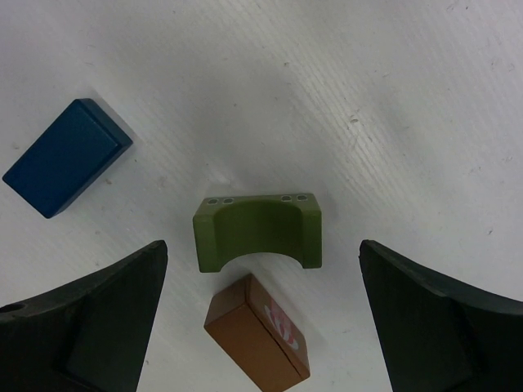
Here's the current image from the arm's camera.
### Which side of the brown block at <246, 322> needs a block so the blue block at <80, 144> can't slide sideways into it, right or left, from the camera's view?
left

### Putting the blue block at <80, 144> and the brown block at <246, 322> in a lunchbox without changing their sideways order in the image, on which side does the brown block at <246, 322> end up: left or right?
right

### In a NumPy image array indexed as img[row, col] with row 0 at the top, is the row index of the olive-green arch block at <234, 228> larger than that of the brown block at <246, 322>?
no

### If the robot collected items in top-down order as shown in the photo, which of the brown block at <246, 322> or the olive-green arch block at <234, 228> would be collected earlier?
the olive-green arch block

